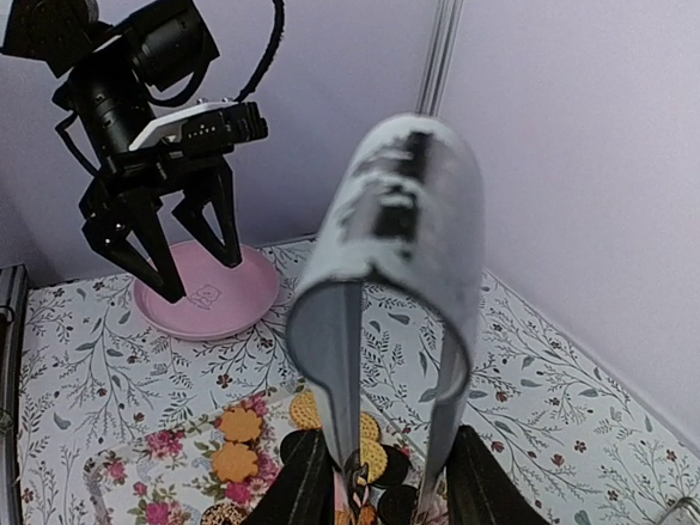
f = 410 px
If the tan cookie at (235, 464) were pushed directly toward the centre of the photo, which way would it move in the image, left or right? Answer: Right.
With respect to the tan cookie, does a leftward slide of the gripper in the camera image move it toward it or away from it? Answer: Toward it.
